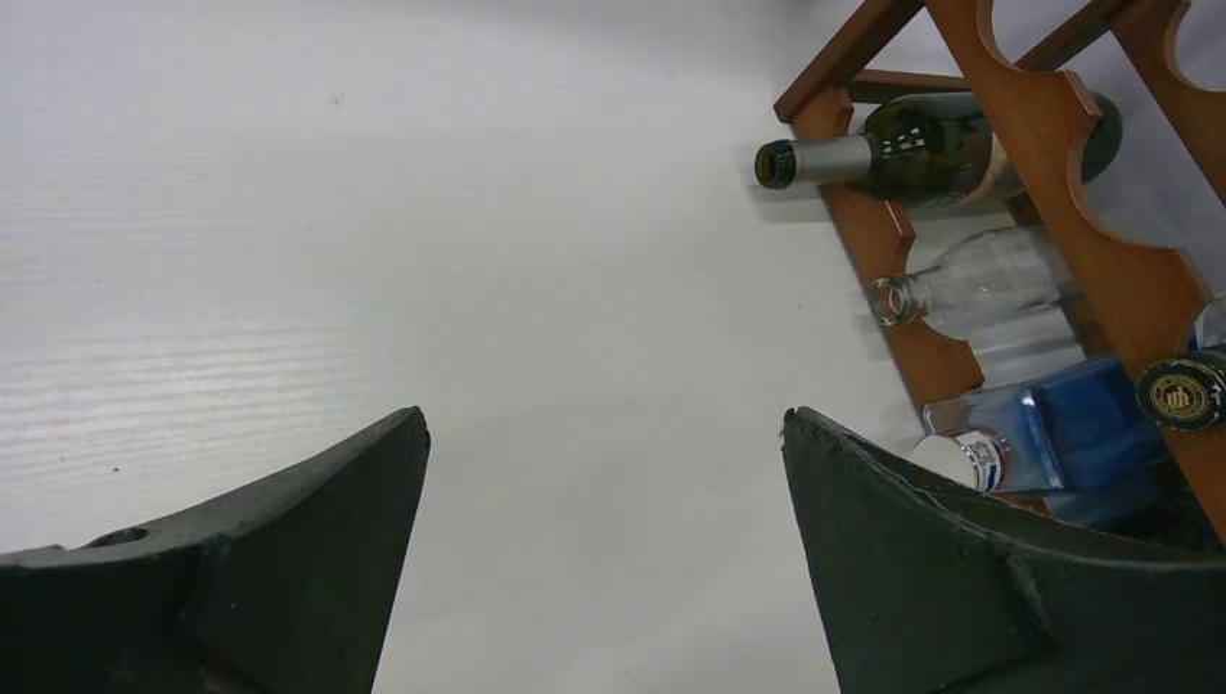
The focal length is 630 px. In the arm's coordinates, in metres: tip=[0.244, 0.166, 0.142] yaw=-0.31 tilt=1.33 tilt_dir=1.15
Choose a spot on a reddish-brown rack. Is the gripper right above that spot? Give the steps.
Reddish-brown rack: pixel (1147, 295)
Going straight down, the gripper lands at: (475, 509)
Offset right in the picture ≈ 0.256 m
Offset up in the picture ≈ 0.088 m
Picture right, in the arm's axes = (cos(yaw), sin(yaw)) = (cos(-0.31), sin(-0.31)) = (0.952, -0.305)
Picture up, in the arm's axes = (-sin(yaw), cos(yaw)) = (0.305, 0.952)
Move = offset right × picture right + offset up × picture up = 0.256 × (0.952, -0.305) + 0.088 × (0.305, 0.952) = (0.271, 0.006) m
New position = tip + move = (0.244, 0.166) + (0.271, 0.006) = (0.515, 0.172) m
Length of the move = √(0.271² + 0.006²) = 0.271 m
Lined up (within 0.02 m)? 0.271 ≥ 0.02, so no
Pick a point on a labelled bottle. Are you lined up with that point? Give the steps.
Labelled bottle: pixel (1040, 437)
Going straight down, the gripper lands at: (475, 509)
Offset right in the picture ≈ 0.239 m
Offset up in the picture ≈ 0.035 m
Picture right, in the arm's axes = (cos(yaw), sin(yaw)) = (cos(-0.31), sin(-0.31)) = (0.952, -0.305)
Picture up, in the arm's axes = (-sin(yaw), cos(yaw)) = (0.305, 0.952)
Move = offset right × picture right + offset up × picture up = 0.239 × (0.952, -0.305) + 0.035 × (0.305, 0.952) = (0.238, -0.040) m
New position = tip + move = (0.244, 0.166) + (0.238, -0.040) = (0.482, 0.126) m
Length of the move = √(0.238² + (-0.040)²) = 0.241 m
Lined up (within 0.02 m)? 0.241 ≥ 0.02, so no
